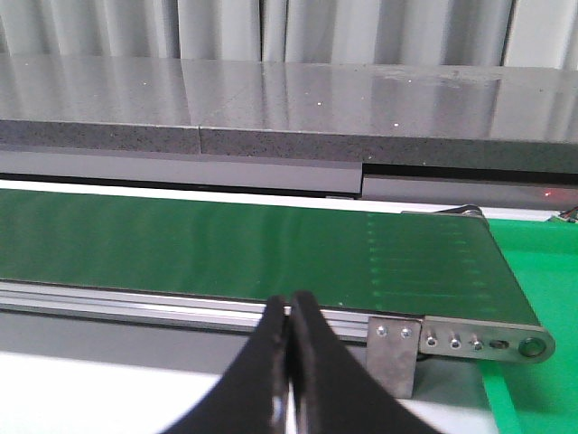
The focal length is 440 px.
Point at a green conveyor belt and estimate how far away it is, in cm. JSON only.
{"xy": [420, 264], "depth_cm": 35.2}
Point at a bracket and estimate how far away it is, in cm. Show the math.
Location: (392, 336)
Edges: (367, 353), (415, 359)
Apparent size = sqrt((415 - 367)^2 + (359 - 353)^2) = 48 px
Physical size ≈ 3.3 cm
Depth = focal length * physical size / apparent size = 440 * 3.3 / 48 = 30.2 cm
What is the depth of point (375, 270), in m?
0.343
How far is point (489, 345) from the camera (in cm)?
28.9
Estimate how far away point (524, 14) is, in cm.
102.1
